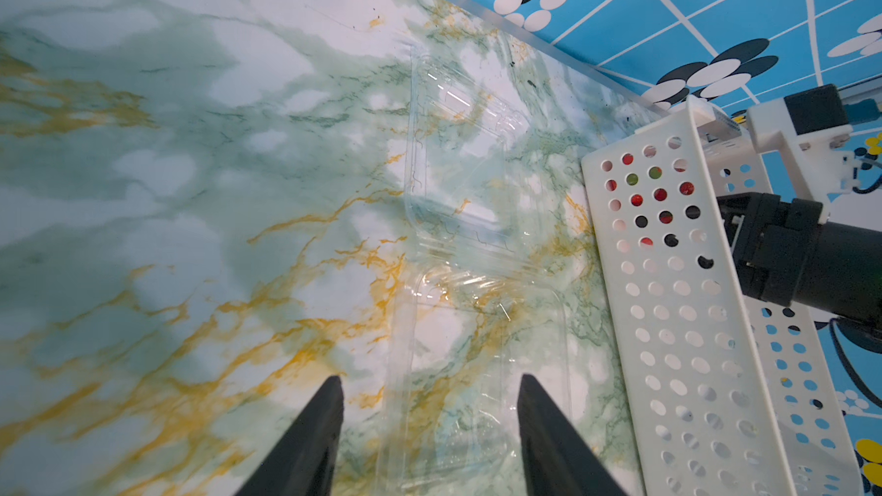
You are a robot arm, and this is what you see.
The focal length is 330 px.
sideways move needed to align with the white basket seen at 712,456? Reply in plain English. Answer: To line the gripper up with the white basket seen at 712,456, it needs to move 17.5cm to the right.
How much reach is still needed along the approach axis to get level with the white basket seen at 712,456? Reply in plain English. Answer: Along the tool axis, the white basket seen at 712,456 sits beyond the tool tip by 5.3cm.
